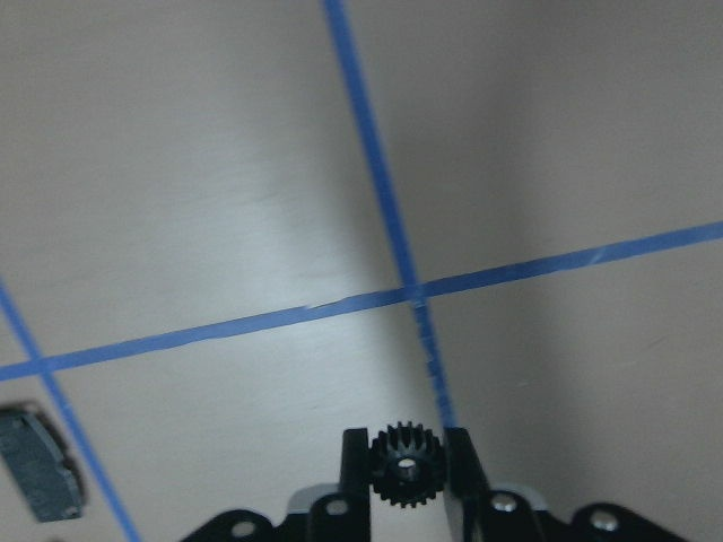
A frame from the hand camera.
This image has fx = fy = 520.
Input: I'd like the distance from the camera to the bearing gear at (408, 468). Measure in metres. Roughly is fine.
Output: 0.14 metres.
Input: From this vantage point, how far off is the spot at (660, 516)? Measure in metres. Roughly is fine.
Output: 0.35 metres.
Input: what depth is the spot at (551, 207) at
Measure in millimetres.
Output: 282 millimetres.
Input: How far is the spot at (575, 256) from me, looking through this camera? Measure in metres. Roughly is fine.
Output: 0.29 metres.
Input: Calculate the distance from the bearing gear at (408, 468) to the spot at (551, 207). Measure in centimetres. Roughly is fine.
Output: 19 centimetres.
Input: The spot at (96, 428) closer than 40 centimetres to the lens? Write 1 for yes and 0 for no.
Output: 1
